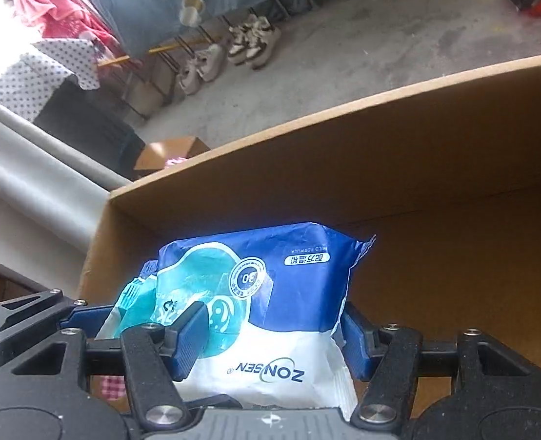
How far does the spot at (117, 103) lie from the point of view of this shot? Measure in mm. It's roughly 1730 mm from the lens.
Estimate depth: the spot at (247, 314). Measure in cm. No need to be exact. The camera is 13 cm from the spot at (247, 314).
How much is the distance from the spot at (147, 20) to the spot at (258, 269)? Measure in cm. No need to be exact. Estimated: 182 cm.
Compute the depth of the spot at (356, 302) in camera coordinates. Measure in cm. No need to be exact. 26 cm or so.
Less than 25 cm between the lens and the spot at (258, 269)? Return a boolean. True
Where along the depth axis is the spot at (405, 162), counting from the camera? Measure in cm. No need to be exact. 21 cm, roughly.
